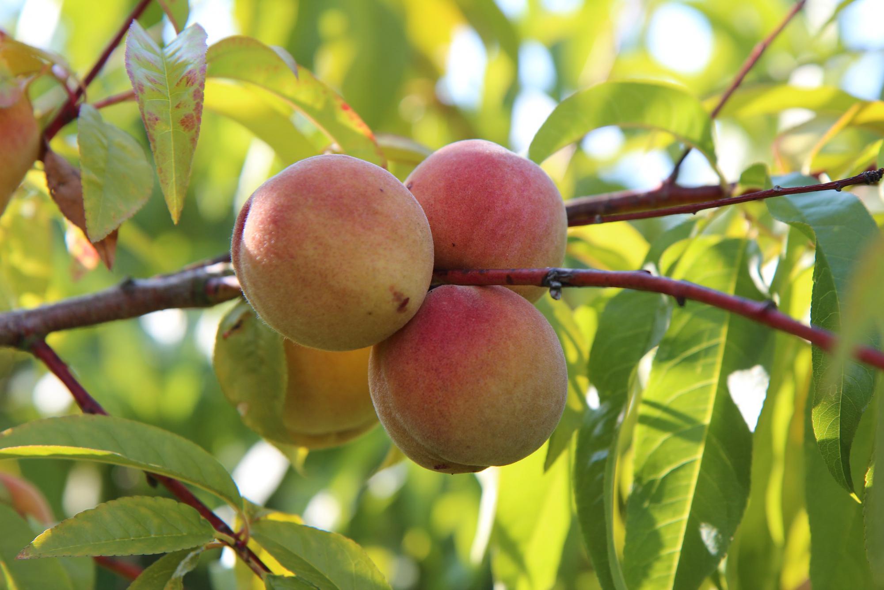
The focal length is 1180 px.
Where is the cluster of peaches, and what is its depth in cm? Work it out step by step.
Position in the image: (390, 312)
Edge pixels: (276, 174), (547, 437)
Apparent size = √((547 − 276)² + (437 − 174)²) = 378 px
Physical size ≈ 12.8 cm
Distance from the camera = focal length × physical size ÷ apparent size = 1180 × 12.8 ÷ 378 = 40.0 cm
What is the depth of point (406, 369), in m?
0.401
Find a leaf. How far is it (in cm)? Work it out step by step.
Position in the image: (169, 102)
Edge pixels: (177, 221), (185, 1)
Apparent size = √((185 − 177)² + (221 − 1)²) = 220 px
Physical size ≈ 7.5 cm
Distance from the camera = focal length × physical size ÷ apparent size = 1180 × 7.5 ÷ 220 = 40.2 cm
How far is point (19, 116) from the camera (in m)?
0.477
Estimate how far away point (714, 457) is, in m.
0.472
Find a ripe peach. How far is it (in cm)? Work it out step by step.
Position in the image: (469, 380)
Edge pixels: (379, 417), (558, 341)
Apparent size = √((558 − 379)² + (417 − 341)²) = 194 px
Physical size ≈ 6.6 cm
Distance from the camera = focal length × physical size ÷ apparent size = 1180 × 6.6 ÷ 194 = 40.1 cm
